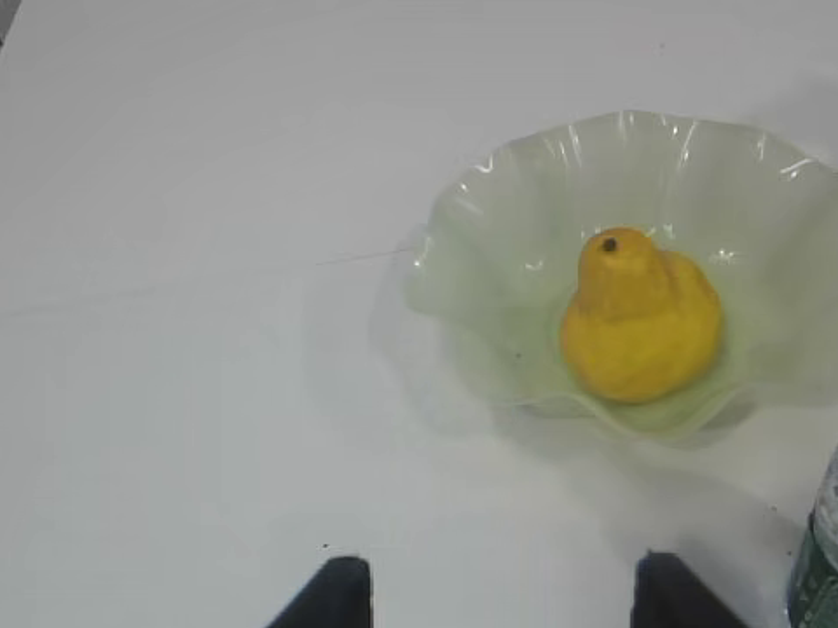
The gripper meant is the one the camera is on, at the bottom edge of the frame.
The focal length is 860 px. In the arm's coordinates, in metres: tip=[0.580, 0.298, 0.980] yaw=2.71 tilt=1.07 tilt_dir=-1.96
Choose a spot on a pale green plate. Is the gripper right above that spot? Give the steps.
Pale green plate: at (781, 234)
Spot straight below the gripper: below the image
Error right in the image ~ 0.135 m
Error up in the image ~ 0.291 m
Image right, in the arm's axes = (cos(yaw), sin(yaw)) = (cos(2.71), sin(2.71)) = (-0.908, 0.418)
Image up, in the arm's axes = (-sin(yaw), cos(yaw)) = (-0.418, -0.908)
Move = error right * image right + error up * image up = 0.135 * (-0.908, 0.418) + 0.291 * (-0.418, -0.908) = (-0.244, -0.208) m
Goal = tip + move = (0.580, 0.298) + (-0.244, -0.208) = (0.336, 0.090) m
Distance to move = sqrt((-0.244)**2 + (-0.208)**2) = 0.321 m
Lined up (within 0.02 m)? 0.321 >= 0.02, so no
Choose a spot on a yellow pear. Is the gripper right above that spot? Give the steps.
Yellow pear: at (641, 327)
Spot straight below the gripper: below the image
Error right in the image ~ 0.053 m
Error up in the image ~ 0.205 m
Image right, in the arm's axes = (cos(yaw), sin(yaw)) = (cos(2.71), sin(2.71)) = (-0.908, 0.418)
Image up, in the arm's axes = (-sin(yaw), cos(yaw)) = (-0.418, -0.908)
Move = error right * image right + error up * image up = 0.053 * (-0.908, 0.418) + 0.205 * (-0.418, -0.908) = (-0.134, -0.164) m
Goal = tip + move = (0.580, 0.298) + (-0.134, -0.164) = (0.446, 0.134) m
Distance to move = sqrt((-0.134)**2 + (-0.164)**2) = 0.212 m
Lined up (within 0.02 m)? 0.212 >= 0.02, so no
